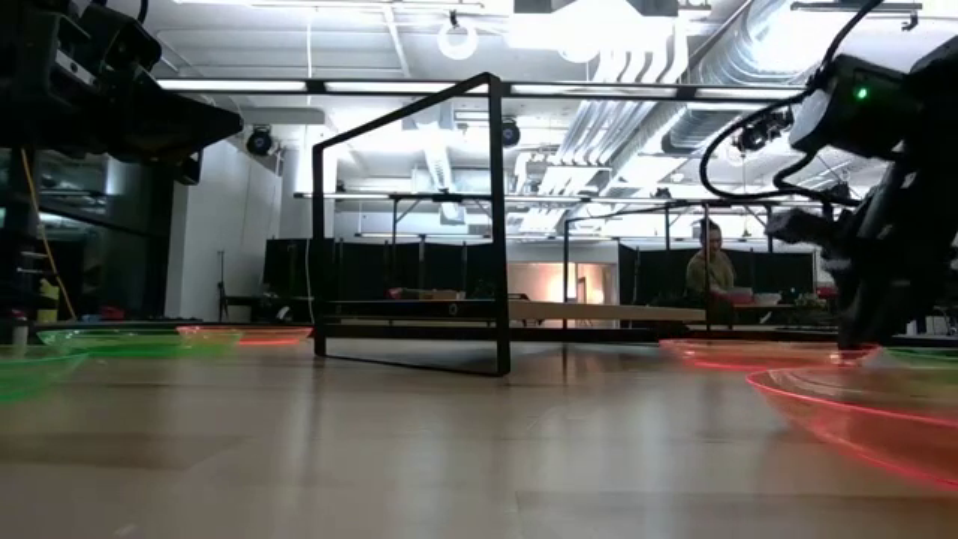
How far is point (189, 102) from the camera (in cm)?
37.9
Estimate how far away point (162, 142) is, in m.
0.38
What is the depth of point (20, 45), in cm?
29.7
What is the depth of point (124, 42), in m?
0.39
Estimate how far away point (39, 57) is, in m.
0.30
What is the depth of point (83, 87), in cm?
33.5
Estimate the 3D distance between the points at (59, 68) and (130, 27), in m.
0.11
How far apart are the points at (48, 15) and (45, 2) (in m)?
0.13
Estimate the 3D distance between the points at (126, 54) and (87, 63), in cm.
3.7
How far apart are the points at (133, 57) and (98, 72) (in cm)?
4.6
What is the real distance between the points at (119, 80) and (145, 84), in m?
0.02
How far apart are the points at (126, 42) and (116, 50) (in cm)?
1.2
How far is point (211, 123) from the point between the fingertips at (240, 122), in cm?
2.1
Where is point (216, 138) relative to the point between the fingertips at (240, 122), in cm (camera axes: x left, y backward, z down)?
2.1, -0.3, 1.2
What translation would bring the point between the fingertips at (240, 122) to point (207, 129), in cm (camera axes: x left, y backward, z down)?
2.0, 1.2, 1.0
